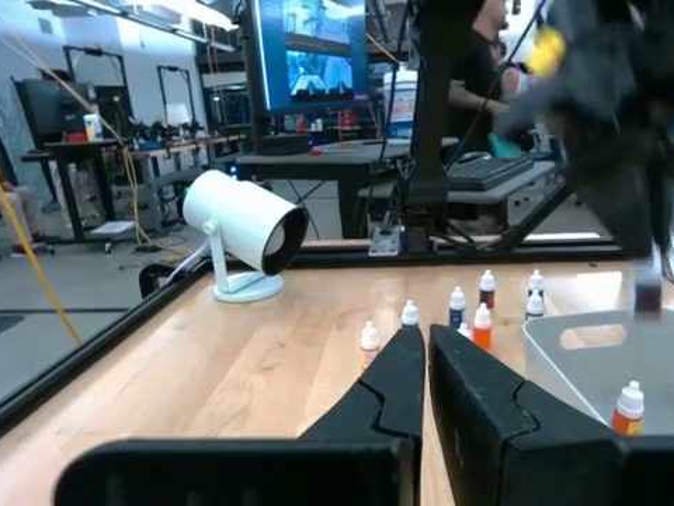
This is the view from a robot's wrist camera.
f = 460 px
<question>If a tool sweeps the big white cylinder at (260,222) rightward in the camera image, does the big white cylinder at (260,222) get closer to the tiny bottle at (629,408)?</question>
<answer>Yes</answer>
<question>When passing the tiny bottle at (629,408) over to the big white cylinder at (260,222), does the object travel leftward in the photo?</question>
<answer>Yes</answer>
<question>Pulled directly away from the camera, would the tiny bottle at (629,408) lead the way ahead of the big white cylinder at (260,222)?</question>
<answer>No</answer>
